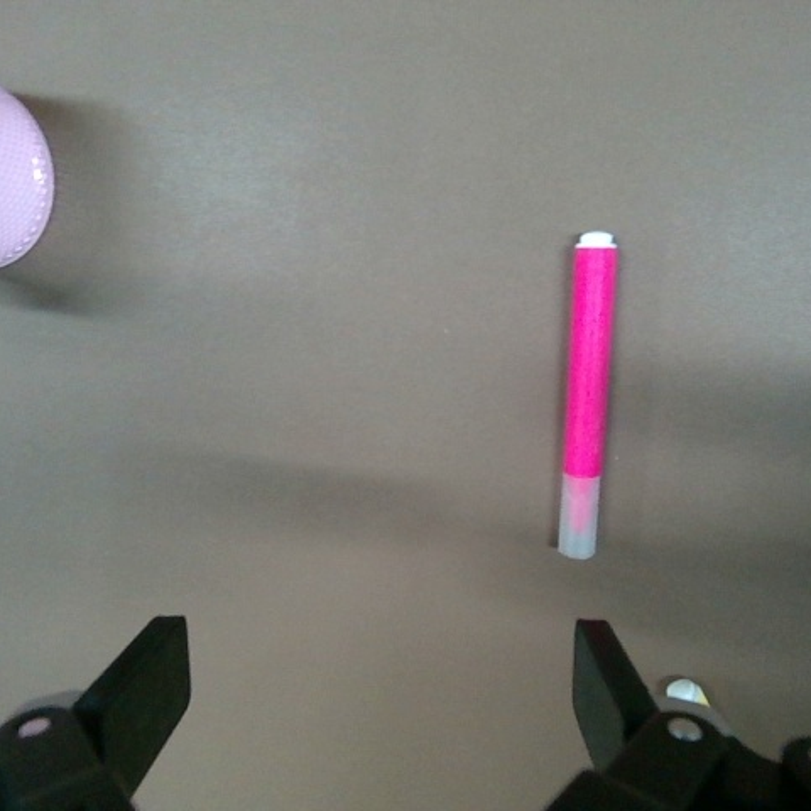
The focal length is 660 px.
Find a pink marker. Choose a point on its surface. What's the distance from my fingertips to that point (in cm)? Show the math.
Where the fingertips would meet: at (381, 660), depth ~ 16.4 cm
Pink marker: at (595, 252), depth ~ 24.9 cm
Forward = object depth - fingertip depth = 24.9 - 16.4 = 8.5 cm
Right of the fingertips ~ 7.6 cm
Down from the fingertips ~ -12.3 cm
Distance = sqrt(forward**2 + right**2 + down**2) = sqrt(8.5**2 + 7.6**2 + (-12.3)**2) = 16.8 cm
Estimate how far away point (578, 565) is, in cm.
28.5
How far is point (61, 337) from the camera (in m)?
0.298
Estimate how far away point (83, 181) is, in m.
0.282
